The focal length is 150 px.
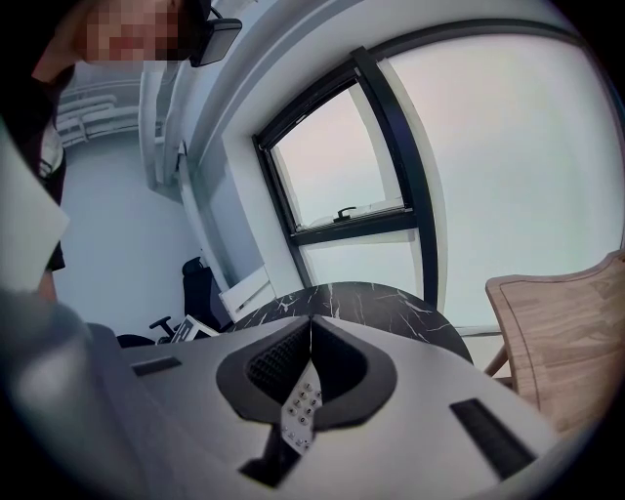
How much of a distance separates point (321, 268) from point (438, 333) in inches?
37.24

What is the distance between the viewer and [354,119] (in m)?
0.640

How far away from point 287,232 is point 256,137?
827 mm

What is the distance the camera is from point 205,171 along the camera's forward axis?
3.788 feet

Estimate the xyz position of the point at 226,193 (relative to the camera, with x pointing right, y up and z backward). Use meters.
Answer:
(-0.674, 0.408, -1.005)

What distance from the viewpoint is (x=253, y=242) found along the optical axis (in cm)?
97.6

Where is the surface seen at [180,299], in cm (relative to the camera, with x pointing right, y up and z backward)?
(-143.6, -56.6, -121.8)

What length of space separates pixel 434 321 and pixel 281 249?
100.3 centimetres

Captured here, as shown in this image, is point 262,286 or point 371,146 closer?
point 371,146

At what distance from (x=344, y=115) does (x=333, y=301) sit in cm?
95.1

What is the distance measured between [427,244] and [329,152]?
0.737 metres

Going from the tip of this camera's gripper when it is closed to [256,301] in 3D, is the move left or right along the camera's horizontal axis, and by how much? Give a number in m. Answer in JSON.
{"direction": "left", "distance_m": 0.321}

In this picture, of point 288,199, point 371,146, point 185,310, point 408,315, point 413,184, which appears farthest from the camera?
point 185,310

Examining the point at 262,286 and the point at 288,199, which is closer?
the point at 262,286

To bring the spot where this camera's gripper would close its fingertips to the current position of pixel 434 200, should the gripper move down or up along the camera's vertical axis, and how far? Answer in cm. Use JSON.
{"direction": "up", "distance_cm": 27.6}

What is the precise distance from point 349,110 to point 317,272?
1.144 m

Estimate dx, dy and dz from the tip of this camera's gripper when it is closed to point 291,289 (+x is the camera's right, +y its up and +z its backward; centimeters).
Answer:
(-16.7, -28.4, -102.2)

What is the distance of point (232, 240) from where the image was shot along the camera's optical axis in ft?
3.985

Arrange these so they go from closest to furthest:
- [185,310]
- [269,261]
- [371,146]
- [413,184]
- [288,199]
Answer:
[413,184], [371,146], [269,261], [288,199], [185,310]

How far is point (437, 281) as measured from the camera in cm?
61.5

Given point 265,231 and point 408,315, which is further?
point 265,231

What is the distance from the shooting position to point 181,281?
124.3 centimetres

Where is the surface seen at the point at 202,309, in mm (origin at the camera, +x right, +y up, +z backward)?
(-1050, -591, -1144)

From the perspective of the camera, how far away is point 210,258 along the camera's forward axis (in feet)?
4.005

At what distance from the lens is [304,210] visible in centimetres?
108.7

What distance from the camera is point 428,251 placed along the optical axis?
598 mm

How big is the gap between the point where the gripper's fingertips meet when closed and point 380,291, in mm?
466
